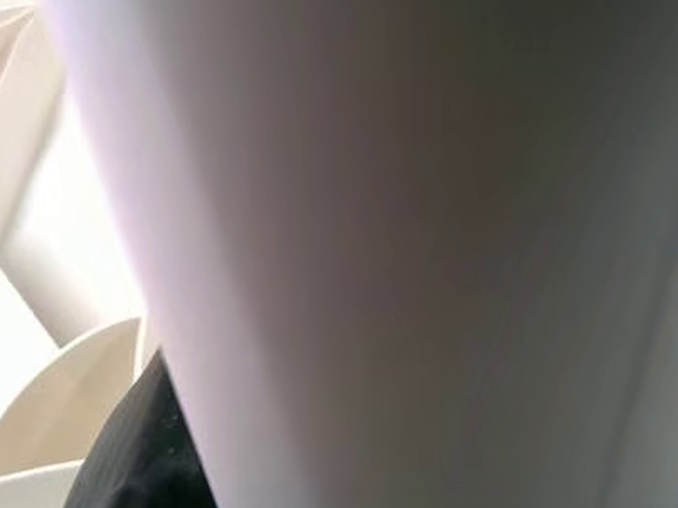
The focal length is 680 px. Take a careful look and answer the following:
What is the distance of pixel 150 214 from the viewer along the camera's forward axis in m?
0.052

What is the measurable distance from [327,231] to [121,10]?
1.9cm

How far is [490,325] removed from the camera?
5.1cm

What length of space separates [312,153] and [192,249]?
1.4 centimetres

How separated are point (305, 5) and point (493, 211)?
1.8cm

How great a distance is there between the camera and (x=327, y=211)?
0.046 meters

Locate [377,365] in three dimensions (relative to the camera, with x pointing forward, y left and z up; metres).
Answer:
(0.053, -0.003, -0.009)

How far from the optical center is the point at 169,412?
66 mm

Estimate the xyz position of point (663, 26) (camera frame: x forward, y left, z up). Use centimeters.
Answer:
(4.0, -2.0, 1.4)

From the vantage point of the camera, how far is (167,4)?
41mm

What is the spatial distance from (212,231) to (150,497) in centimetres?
2.7

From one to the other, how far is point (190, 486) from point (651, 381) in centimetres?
4.2

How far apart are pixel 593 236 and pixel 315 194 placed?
0.065 ft

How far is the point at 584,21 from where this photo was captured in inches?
1.53

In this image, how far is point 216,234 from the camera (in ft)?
0.162

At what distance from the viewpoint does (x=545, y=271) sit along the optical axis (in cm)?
4.9

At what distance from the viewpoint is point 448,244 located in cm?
4.7

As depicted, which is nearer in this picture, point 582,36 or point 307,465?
point 582,36

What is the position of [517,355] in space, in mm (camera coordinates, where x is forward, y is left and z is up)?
(53, -14, -8)
